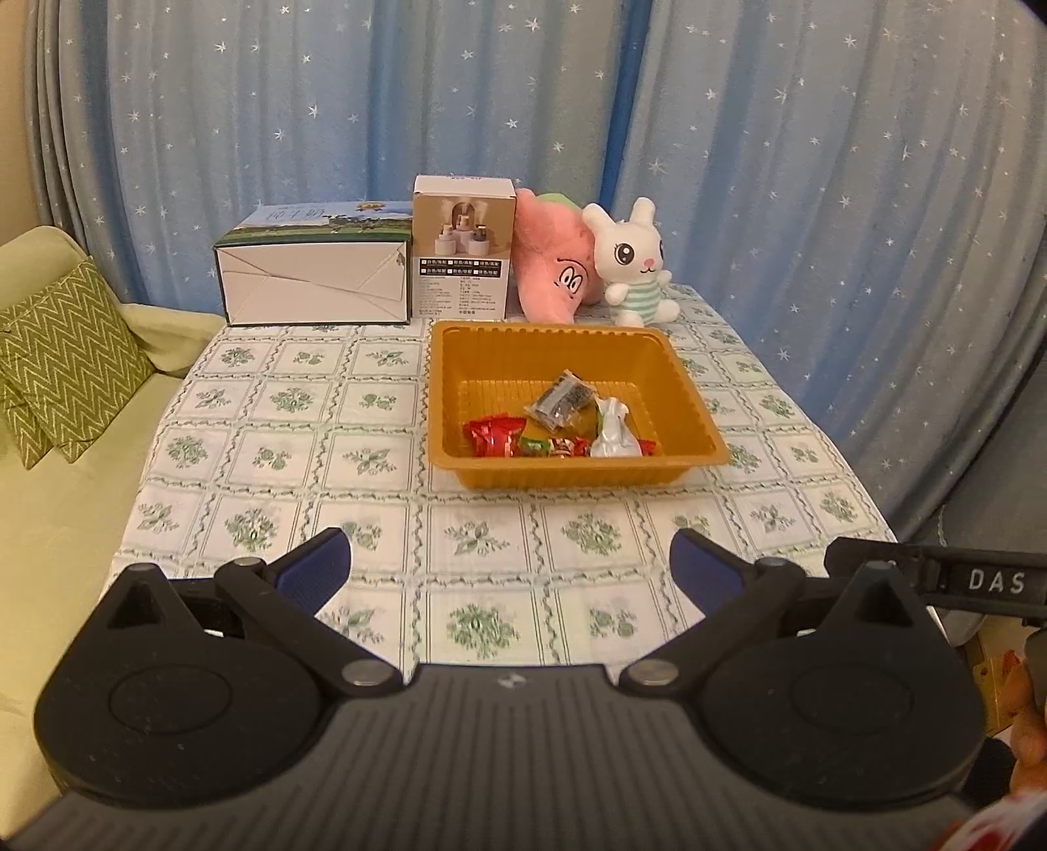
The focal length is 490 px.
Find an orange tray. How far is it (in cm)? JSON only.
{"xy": [489, 367], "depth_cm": 55.2}
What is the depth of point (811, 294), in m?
0.858
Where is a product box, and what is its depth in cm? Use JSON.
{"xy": [463, 217], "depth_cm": 58.6}
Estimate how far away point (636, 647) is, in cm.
33.4
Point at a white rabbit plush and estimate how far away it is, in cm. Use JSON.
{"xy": [627, 252], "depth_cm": 61.9}
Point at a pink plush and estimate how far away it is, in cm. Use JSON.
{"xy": [554, 267], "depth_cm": 65.1}
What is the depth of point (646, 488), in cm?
46.5
